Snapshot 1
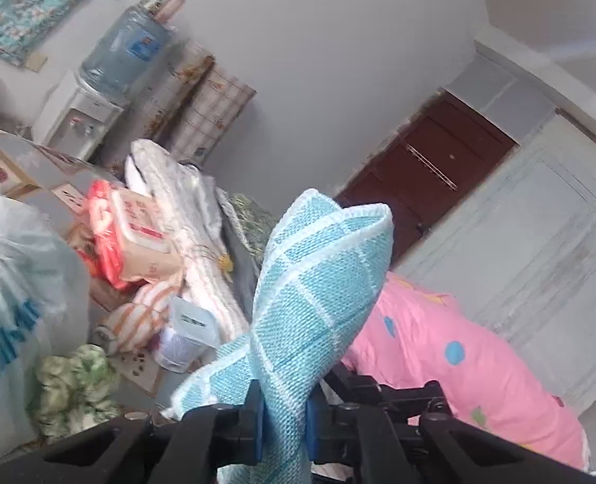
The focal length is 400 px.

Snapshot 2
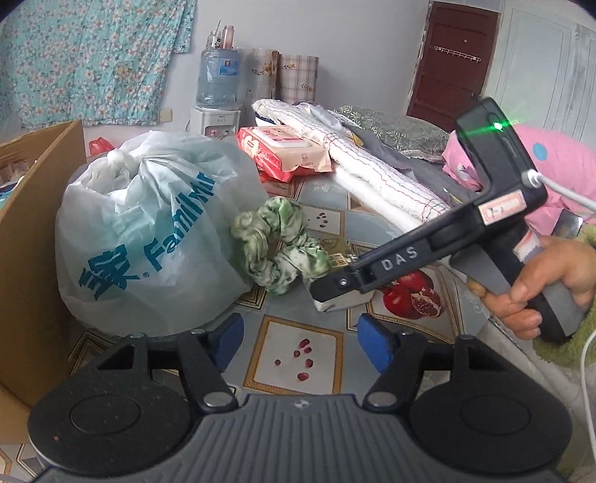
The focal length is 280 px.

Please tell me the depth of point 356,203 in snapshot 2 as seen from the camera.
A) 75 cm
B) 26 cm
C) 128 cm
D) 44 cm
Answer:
D
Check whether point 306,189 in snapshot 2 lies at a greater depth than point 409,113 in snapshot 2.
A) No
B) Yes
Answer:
A
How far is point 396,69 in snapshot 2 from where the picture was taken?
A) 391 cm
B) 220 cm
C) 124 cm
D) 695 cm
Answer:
B
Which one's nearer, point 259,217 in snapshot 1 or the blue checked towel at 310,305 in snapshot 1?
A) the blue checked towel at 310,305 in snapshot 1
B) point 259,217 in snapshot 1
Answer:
A
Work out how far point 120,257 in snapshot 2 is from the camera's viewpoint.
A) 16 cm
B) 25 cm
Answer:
A
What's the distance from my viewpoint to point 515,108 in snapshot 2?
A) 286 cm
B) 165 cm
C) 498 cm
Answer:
B
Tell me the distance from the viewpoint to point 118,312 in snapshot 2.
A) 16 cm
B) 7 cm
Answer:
A
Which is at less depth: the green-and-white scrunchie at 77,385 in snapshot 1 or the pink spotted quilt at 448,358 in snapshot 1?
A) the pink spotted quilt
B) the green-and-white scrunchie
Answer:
B
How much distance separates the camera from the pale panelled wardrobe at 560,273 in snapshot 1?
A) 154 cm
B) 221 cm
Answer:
B
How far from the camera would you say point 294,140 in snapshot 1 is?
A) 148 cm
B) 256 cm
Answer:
B
